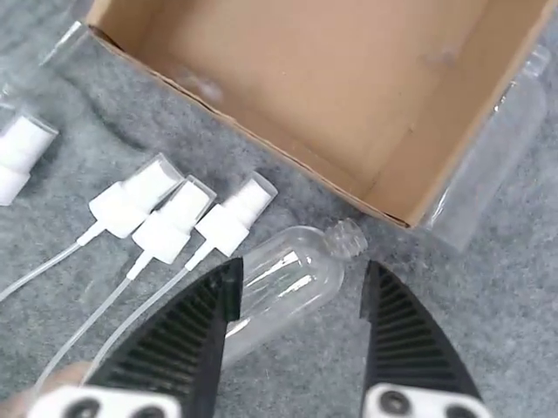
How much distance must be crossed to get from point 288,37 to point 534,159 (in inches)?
6.38

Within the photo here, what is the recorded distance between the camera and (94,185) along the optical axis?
19.6 centimetres

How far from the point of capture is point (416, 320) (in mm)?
102

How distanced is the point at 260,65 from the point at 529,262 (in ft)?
0.66

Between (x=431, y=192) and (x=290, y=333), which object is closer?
(x=431, y=192)

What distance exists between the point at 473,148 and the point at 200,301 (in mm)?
188

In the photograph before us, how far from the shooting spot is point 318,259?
221mm

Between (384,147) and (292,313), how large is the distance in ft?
0.35

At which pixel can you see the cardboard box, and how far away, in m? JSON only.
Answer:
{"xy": [288, 86], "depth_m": 0.205}

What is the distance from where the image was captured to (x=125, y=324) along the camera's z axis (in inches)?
8.24

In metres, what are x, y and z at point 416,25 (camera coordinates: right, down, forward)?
(0.069, -0.099, 0.212)

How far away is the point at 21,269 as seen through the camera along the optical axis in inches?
7.74

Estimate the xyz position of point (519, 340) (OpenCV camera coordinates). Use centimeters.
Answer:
(14.8, 8.3, 25.2)

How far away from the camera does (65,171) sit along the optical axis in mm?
194

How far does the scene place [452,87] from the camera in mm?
202

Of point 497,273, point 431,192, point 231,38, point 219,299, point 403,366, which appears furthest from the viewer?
point 497,273

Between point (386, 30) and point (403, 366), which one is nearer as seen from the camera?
point (403, 366)

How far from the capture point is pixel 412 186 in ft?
0.60
